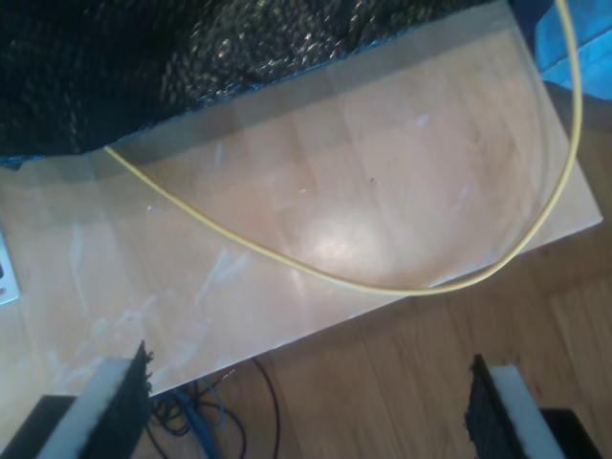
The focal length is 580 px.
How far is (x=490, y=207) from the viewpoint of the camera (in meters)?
0.504

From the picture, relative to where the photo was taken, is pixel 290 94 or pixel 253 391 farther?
pixel 253 391

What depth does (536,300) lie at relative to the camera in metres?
1.119

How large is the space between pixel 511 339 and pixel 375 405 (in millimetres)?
287

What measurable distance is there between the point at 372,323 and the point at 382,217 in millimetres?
620

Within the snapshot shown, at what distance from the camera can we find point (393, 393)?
3.556 ft

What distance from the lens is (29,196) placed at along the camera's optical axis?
492 mm

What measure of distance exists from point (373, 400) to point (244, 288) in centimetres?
66.8

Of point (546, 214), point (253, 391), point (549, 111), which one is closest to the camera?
point (546, 214)

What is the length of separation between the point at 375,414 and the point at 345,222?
0.680 meters

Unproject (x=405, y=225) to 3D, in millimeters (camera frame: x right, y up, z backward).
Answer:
(80, 2, -500)

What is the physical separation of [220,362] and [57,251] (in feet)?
0.537

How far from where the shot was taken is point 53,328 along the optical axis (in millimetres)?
480

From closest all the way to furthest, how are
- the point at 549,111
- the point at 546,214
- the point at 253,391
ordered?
the point at 546,214 < the point at 549,111 < the point at 253,391

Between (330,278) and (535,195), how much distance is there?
193 mm

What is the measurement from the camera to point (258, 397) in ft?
3.508

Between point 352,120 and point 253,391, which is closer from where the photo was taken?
point 352,120

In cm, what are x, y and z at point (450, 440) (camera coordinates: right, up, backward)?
(25.5, -39.4, -108.4)

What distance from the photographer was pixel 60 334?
47.9 cm

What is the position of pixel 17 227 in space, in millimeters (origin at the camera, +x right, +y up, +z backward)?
(-246, 0, -488)

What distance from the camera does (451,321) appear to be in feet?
3.624

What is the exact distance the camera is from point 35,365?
1.557ft
